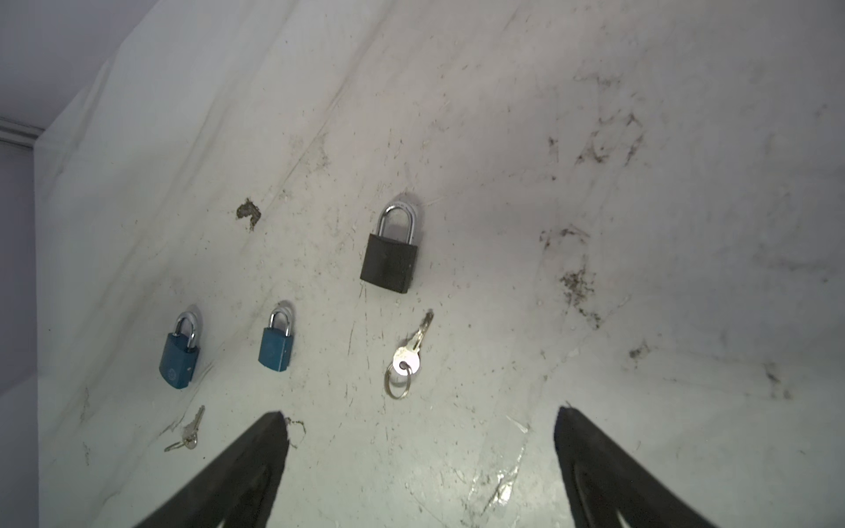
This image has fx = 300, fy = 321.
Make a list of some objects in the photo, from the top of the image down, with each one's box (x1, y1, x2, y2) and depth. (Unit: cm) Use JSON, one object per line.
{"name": "black padlock", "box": [360, 202, 418, 293], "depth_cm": 17.9}
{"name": "blue padlock", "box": [258, 305, 294, 372], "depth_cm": 21.9}
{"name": "silver key", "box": [392, 310, 434, 377], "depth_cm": 18.4}
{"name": "blue padlock", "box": [159, 312, 199, 389], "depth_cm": 26.6}
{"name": "silver key", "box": [164, 405, 205, 452], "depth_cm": 27.7}

